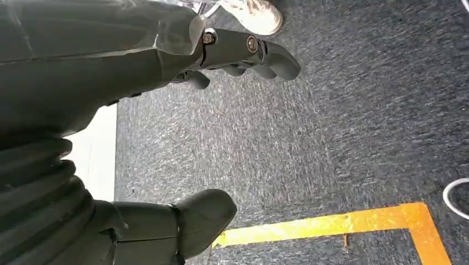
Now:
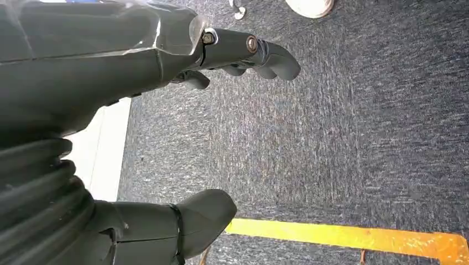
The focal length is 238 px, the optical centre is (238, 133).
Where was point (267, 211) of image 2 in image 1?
[256, 216]
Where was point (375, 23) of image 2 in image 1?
[319, 31]
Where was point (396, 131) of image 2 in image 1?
[353, 120]
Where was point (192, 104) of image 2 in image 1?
[173, 129]
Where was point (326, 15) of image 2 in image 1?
[278, 30]
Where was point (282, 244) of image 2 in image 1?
[274, 246]
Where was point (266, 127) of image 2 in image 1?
[243, 138]
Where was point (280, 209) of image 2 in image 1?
[266, 212]
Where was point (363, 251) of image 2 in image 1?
[345, 235]
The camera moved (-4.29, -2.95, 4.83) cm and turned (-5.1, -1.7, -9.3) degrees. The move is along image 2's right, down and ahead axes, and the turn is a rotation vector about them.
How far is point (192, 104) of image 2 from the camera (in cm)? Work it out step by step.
Same point in image 1: (173, 129)
Lens distortion: small
With the camera's turn undone = (173, 129) rotated by (5.1, 1.7, 9.3) degrees = (183, 98)
Disparity in x = 183 − 192 = -9 px, too small to triangulate
Depth by eye ≈ 91.8 cm
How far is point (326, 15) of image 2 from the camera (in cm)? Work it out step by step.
Same point in image 1: (278, 30)
Lens distortion: small
With the camera's turn undone = (278, 30) rotated by (5.1, 1.7, 9.3) degrees = (306, 12)
Disparity in x = 306 − 326 = -20 px
Pixels from centre = 306 − 238 = 68 px
Depth = (focal length × move right − pixels from centre × move ahead) ÷ disparity = (238 × (-4.29) − 68 × 4.83) ÷ (-20) = (-1021.02 − 328.44) ÷ (-20) = -1349.46 ÷ (-20) = 67.5 cm
